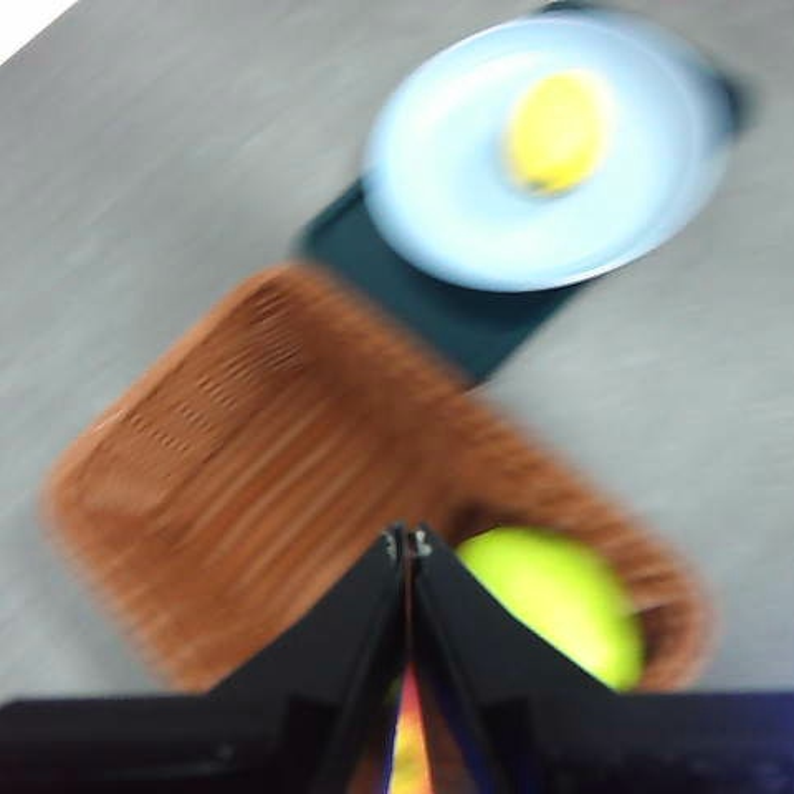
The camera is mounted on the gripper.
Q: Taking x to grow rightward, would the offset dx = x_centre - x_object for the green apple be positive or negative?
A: Negative
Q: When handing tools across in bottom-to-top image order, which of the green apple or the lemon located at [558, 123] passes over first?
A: The green apple
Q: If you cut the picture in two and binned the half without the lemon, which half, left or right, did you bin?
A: Left
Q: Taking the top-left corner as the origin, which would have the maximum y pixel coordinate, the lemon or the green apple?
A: The green apple
